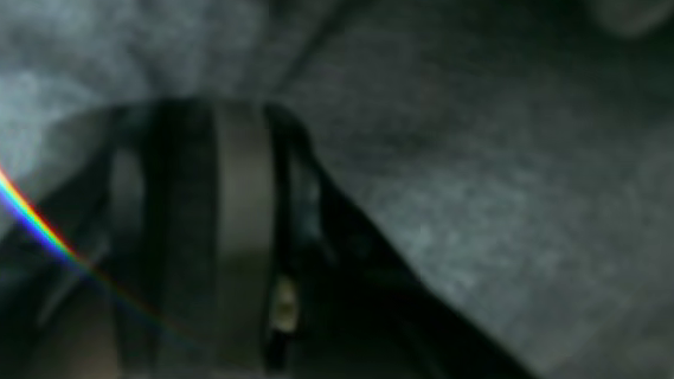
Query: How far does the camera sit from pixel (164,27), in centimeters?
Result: 10.7 centimetres
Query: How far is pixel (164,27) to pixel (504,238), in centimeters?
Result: 7.5 centimetres
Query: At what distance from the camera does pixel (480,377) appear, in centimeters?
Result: 6.8 centimetres
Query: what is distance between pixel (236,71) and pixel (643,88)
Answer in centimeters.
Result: 8.6 centimetres
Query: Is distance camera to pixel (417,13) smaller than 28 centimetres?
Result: yes
